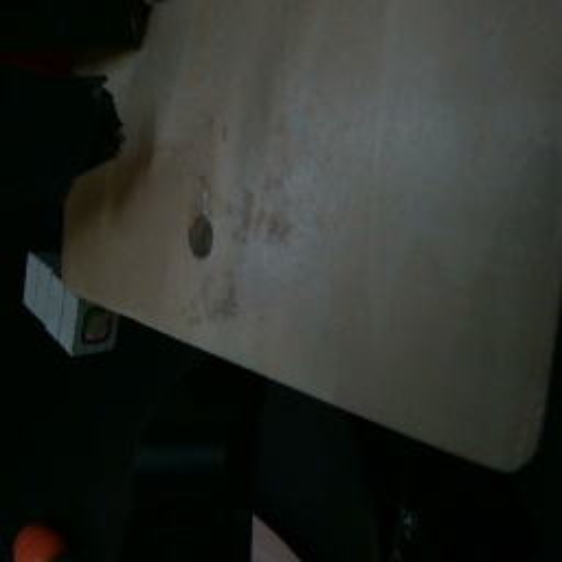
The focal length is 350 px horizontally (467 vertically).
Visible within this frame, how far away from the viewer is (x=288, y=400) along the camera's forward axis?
214 mm

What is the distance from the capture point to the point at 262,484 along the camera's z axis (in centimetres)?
22.4

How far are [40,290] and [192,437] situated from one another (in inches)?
13.31

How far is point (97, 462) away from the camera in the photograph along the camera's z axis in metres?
0.331

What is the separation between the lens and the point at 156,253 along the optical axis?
0.107 meters

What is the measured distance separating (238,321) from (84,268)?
0.076m

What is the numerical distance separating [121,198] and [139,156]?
0.014 meters

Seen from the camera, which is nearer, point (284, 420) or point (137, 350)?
point (284, 420)

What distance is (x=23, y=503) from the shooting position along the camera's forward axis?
0.419 metres

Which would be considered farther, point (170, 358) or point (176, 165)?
point (170, 358)

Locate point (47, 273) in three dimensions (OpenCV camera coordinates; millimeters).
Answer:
(-223, -4, 323)

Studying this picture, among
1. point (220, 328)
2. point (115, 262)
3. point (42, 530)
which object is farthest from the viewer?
point (42, 530)

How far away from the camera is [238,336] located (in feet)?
0.296

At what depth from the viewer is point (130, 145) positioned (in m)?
0.112

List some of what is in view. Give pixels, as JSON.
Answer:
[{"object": "cream panel", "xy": [372, 198]}]

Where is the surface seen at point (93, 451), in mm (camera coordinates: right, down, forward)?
(-186, 126, 335)

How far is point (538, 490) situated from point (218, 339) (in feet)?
0.481

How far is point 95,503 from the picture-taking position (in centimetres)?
33.2
